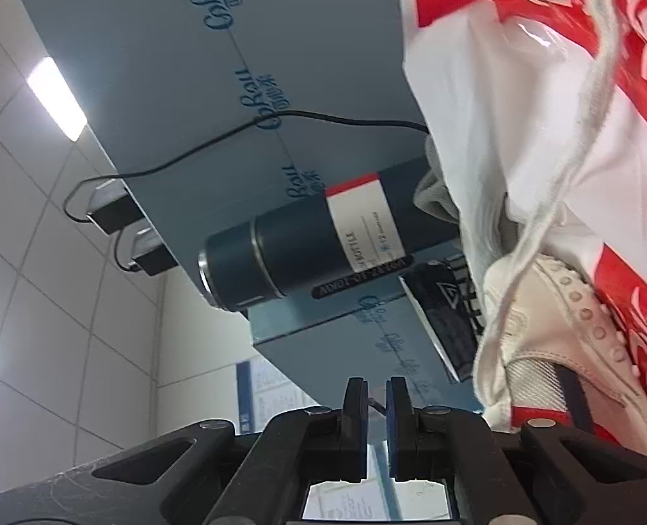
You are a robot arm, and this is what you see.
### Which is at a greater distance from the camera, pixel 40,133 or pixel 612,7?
pixel 40,133

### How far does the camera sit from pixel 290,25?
about 0.31 metres

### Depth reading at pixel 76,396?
about 2.29 metres

